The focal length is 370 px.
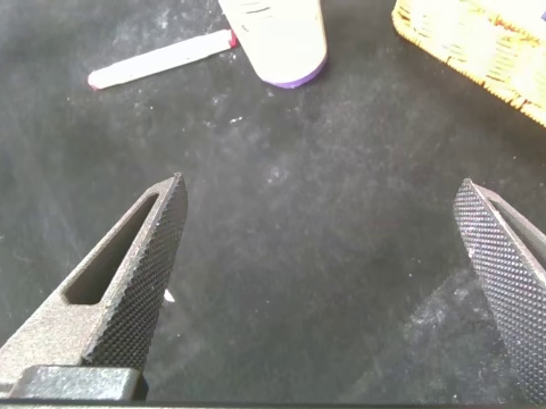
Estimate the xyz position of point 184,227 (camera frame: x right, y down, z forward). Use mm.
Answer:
(-69, 18, 295)

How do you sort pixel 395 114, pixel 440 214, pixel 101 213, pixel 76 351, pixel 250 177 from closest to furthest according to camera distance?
pixel 76 351, pixel 440 214, pixel 395 114, pixel 250 177, pixel 101 213

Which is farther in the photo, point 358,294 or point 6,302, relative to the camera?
point 6,302

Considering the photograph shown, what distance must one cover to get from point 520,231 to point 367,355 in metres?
0.145

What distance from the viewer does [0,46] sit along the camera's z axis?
463 mm

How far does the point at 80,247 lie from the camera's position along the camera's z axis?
32.2 cm

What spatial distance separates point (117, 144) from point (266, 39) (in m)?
0.176

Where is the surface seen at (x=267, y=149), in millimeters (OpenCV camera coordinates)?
(-4, -43, 293)

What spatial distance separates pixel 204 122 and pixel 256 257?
0.133 m

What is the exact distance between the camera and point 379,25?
29.8cm

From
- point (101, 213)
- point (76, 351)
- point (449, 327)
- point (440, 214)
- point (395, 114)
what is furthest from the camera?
point (101, 213)

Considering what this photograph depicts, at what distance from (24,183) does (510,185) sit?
418 mm

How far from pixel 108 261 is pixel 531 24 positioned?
0.229 m

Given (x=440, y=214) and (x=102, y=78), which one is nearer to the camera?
(x=440, y=214)

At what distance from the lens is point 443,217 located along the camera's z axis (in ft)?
0.762

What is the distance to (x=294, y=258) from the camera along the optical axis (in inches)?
10.11

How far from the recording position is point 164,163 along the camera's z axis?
324 millimetres

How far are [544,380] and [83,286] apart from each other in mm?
114

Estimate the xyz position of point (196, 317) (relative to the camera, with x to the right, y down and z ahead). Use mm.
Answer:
(-55, 81, 267)

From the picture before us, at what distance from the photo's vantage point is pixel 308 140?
284mm

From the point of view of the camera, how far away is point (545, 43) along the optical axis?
18.7 cm

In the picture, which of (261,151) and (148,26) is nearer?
(261,151)

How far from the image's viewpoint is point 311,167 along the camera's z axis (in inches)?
10.85
